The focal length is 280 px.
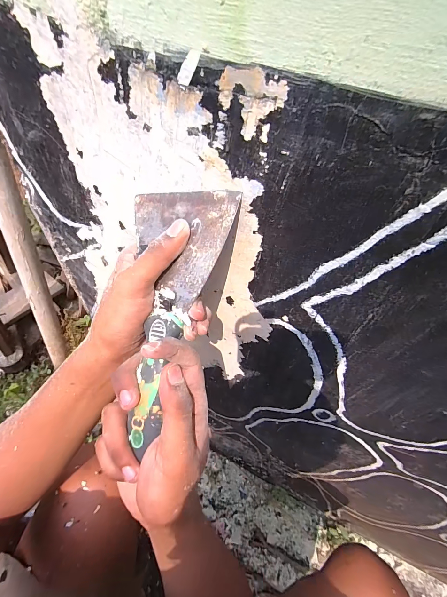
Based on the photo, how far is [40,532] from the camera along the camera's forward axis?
0.324 metres

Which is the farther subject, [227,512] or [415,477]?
[227,512]

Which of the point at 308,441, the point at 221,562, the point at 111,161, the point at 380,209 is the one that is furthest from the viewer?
the point at 308,441

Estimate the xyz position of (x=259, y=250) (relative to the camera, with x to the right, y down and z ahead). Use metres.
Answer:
(0.029, -0.039, 0.228)

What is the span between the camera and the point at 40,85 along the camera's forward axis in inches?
8.27

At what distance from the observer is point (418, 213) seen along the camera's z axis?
0.157 m

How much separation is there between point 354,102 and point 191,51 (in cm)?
9.2

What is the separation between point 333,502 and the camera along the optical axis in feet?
1.956

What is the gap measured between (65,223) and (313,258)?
275 millimetres

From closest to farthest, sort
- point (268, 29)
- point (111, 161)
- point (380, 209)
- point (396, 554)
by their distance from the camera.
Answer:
point (268, 29) → point (380, 209) → point (111, 161) → point (396, 554)

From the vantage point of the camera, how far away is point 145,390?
0.205 metres

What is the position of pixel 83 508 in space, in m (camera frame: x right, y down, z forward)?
(-0.160, 0.239, 0.324)

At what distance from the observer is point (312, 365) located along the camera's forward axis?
0.299 m

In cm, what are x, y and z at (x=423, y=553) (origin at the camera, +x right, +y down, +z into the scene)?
(40.4, 51.2, 56.1)

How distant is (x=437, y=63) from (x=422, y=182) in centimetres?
5.0

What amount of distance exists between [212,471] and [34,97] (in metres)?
0.795

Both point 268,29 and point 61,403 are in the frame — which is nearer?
point 268,29

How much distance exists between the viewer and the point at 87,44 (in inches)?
6.93

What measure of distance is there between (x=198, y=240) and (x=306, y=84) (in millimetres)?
113

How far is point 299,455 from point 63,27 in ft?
1.948

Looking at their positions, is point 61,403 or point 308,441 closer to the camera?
point 61,403

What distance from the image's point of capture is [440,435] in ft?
0.923

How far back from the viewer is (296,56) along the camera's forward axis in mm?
137
